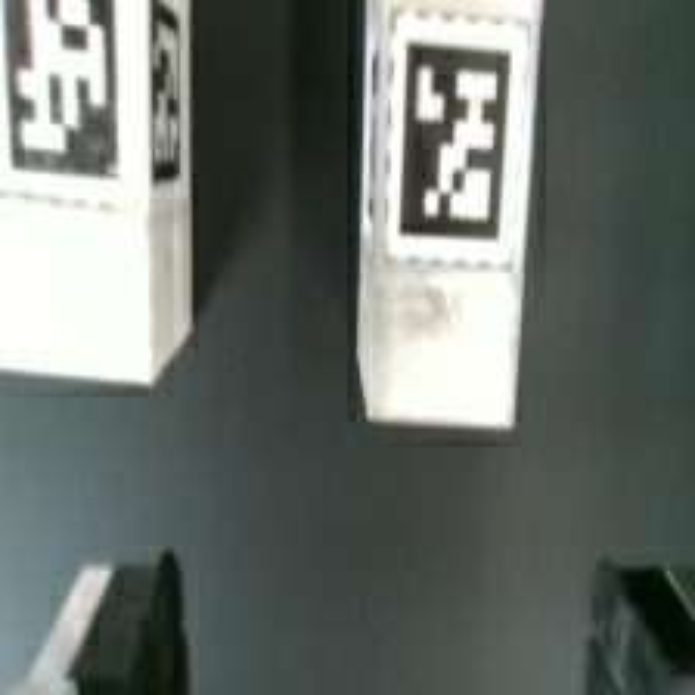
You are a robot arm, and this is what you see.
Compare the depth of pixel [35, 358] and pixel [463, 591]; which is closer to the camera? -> pixel [35, 358]
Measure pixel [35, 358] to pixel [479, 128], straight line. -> 89 mm
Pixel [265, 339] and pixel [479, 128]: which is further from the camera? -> pixel [265, 339]
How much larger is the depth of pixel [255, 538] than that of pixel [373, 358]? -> 34 mm
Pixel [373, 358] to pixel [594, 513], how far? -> 80 mm
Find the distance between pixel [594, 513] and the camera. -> 139 mm
